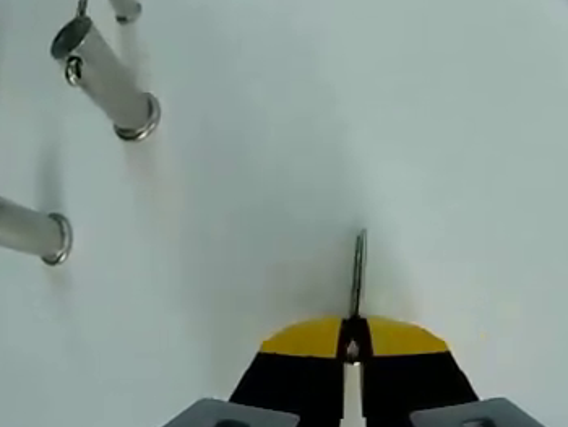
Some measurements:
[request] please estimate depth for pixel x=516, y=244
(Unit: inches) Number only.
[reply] 4.9
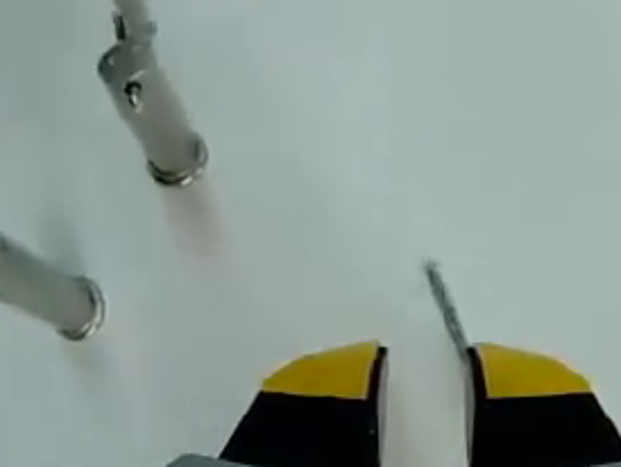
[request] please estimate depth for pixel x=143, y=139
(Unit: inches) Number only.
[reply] 6.5
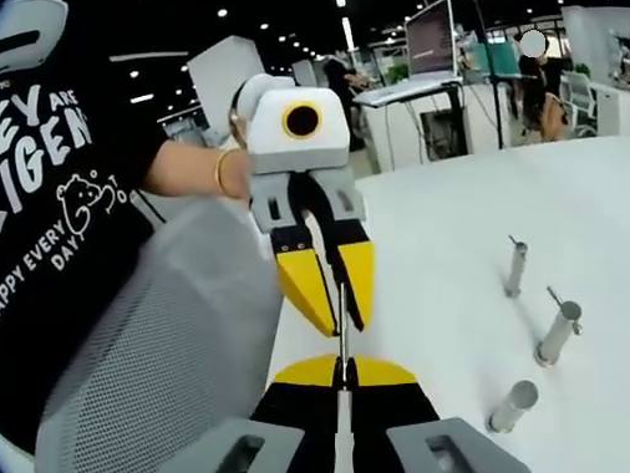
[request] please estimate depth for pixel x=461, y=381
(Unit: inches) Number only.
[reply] 6.6
